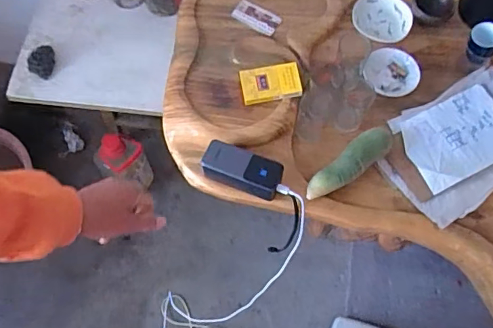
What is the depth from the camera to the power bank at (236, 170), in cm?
78.7
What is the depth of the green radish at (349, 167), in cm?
80.8
